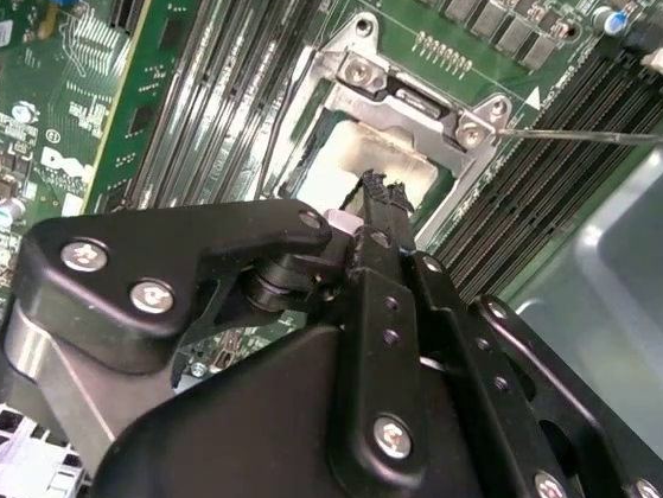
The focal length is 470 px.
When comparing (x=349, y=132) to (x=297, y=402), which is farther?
(x=349, y=132)

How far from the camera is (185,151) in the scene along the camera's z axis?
0.174m

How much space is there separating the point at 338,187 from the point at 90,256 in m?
0.115

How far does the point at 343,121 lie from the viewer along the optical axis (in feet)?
0.534

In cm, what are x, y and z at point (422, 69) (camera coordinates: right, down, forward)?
(3.1, -6.2, 15.8)

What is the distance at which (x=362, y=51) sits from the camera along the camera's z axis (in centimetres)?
15.4

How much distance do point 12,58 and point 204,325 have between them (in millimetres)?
131

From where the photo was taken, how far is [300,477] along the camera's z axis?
0.195 feet

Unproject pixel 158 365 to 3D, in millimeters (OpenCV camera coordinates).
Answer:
(-25, 17, 70)

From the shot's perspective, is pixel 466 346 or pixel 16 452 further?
pixel 16 452

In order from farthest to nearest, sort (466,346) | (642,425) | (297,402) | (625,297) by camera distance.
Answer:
(625,297) → (642,425) → (466,346) → (297,402)

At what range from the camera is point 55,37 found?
0.505ft

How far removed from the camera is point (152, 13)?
0.122 meters

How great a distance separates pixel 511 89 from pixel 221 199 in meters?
0.116

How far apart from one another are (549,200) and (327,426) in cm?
15.3

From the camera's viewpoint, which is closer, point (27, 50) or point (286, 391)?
point (286, 391)

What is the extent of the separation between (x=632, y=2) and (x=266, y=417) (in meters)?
0.167

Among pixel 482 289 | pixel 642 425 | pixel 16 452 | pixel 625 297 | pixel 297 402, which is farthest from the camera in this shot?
pixel 16 452

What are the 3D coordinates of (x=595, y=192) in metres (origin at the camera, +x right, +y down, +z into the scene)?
(0.106, -0.022, 0.184)

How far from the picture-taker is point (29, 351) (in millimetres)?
71

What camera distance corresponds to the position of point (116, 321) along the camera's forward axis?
64 mm

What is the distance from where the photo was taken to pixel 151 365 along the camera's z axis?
6.9 centimetres

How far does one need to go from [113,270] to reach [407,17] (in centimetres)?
12.5
